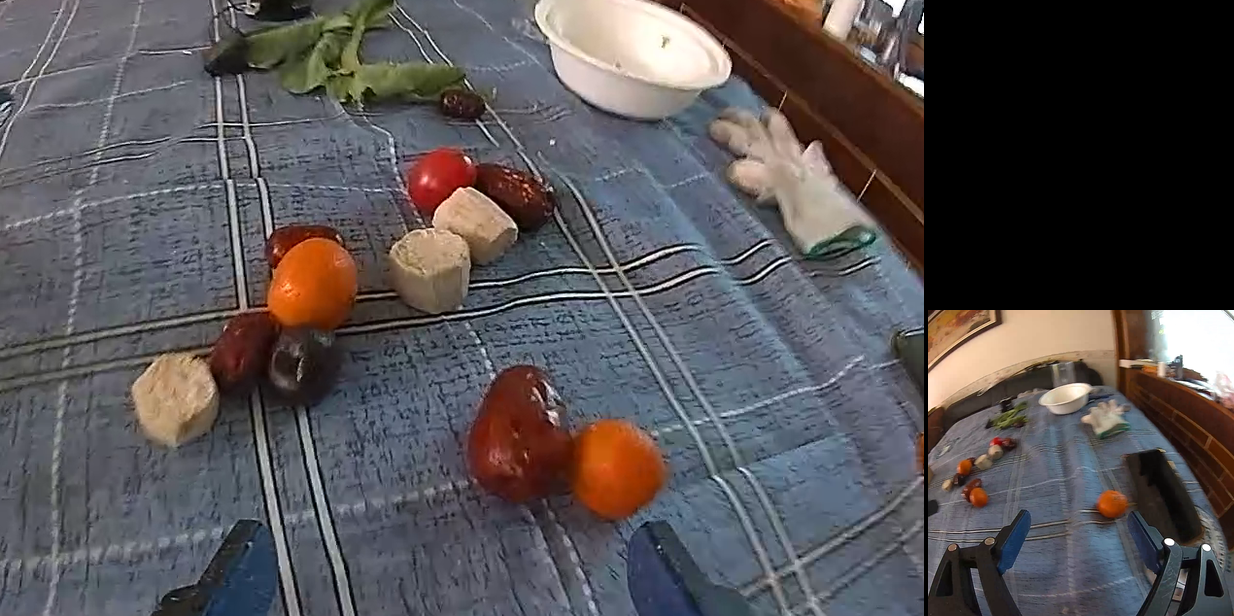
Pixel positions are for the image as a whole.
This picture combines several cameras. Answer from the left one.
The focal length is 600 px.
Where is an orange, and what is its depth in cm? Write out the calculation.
Pixel: (615, 469)
Opposite edges: (583, 507), (644, 433)
Size in pixels = √((644 − 583)² + (507 − 433)²) = 96 px
Physical size ≈ 3.0 cm
Depth = focal length × physical size / size in pixels = 600 × 3.0 / 96 = 18.8 cm
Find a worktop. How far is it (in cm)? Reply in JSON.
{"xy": [69, 496], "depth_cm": 15.7}
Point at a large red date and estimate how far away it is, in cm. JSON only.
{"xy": [518, 435], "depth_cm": 17.7}
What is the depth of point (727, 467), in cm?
21.2
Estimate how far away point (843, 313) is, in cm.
29.9
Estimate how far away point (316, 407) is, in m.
0.197
